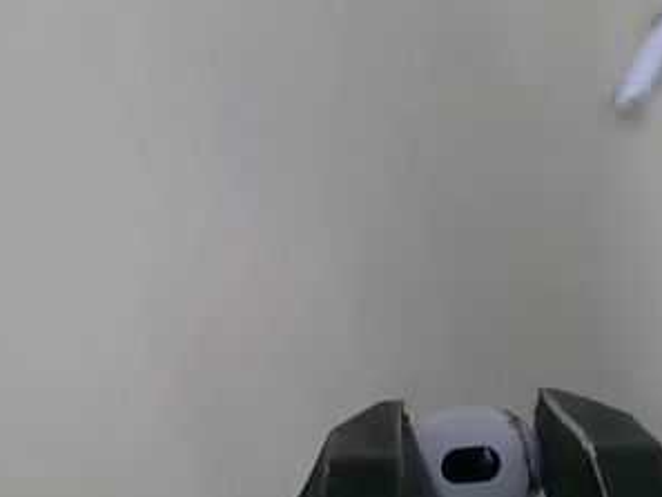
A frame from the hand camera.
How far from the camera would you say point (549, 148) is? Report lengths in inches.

roughly 6.6 inches

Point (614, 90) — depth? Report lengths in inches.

roughly 6.5 inches

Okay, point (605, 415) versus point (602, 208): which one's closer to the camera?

point (605, 415)

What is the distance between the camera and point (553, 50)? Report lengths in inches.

roughly 6.5 inches

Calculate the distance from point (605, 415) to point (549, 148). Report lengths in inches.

roughly 3.5 inches

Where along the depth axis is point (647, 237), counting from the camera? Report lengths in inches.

roughly 6.6 inches

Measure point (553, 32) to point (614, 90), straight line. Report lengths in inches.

roughly 0.6 inches

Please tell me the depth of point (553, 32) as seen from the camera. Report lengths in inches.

roughly 6.5 inches

